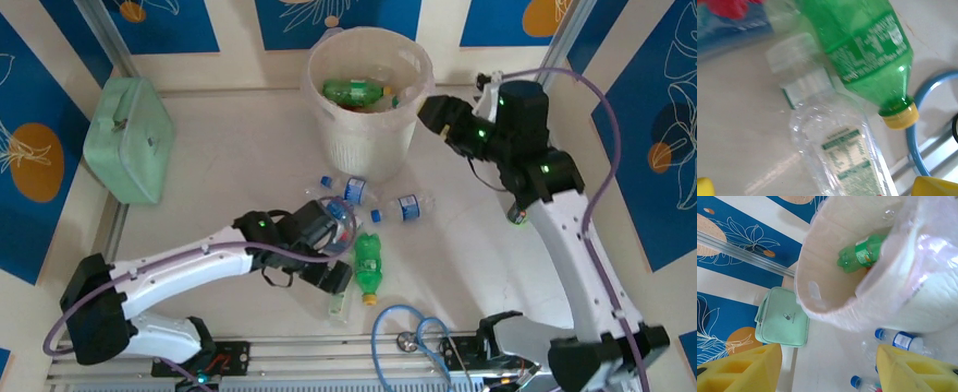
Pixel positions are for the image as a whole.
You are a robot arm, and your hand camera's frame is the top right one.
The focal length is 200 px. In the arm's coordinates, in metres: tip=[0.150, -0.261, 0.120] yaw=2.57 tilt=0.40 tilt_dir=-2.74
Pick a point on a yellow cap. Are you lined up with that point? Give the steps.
Yellow cap: pixel (901, 117)
Going straight down, the gripper lands at: (787, 138)
Gap right in the image ≈ 0.093 m
Gap up in the image ≈ 0.022 m
Image right, in the arm's axes = (cos(yaw), sin(yaw)) = (cos(2.57), sin(2.57)) = (-0.841, 0.541)
Image up, in the arm's axes = (-sin(yaw), cos(yaw)) = (-0.541, -0.841)
Move = gap right × image right + gap up × image up = 0.093 × (-0.841, 0.541) + 0.022 × (-0.541, -0.841) = (-0.090, 0.032) m
Goal = tip + move = (0.150, -0.261) + (-0.090, 0.032) = (0.060, -0.229) m
Distance to move = √((-0.090)² + 0.032²) = 0.096 m
Lined up (within 0.02 m)? 0.096 ≥ 0.02, so no
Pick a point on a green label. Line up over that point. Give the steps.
Green label: pixel (851, 176)
Going straight down, the gripper lands at: (787, 138)
Gap right in the image ≈ 0.040 m
Gap up in the image ≈ -0.018 m
Image right, in the arm's axes = (cos(yaw), sin(yaw)) = (cos(2.57), sin(2.57)) = (-0.841, 0.541)
Image up, in the arm's axes = (-sin(yaw), cos(yaw)) = (-0.541, -0.841)
Move = gap right × image right + gap up × image up = 0.040 × (-0.841, 0.541) + (-0.018) × (-0.541, -0.841) = (-0.024, 0.037) m
Goal = tip + move = (0.150, -0.261) + (-0.024, 0.037) = (0.126, -0.224) m
Distance to move = √((-0.024)² + 0.037²) = 0.044 m
Lined up already (within 0.02 m)? 0.044 ≥ 0.02, so no
